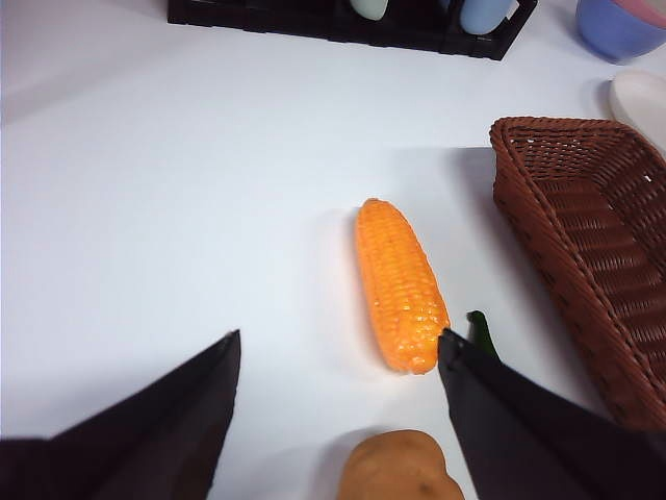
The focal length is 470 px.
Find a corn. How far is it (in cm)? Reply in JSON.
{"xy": [401, 282], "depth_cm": 30.5}
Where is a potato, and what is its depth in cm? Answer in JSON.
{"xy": [401, 470], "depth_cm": 23.3}
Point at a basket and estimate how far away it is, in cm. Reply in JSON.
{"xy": [594, 241], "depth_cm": 43.0}
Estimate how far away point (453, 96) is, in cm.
52.8
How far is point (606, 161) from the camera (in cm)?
47.0
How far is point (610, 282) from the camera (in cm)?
40.5
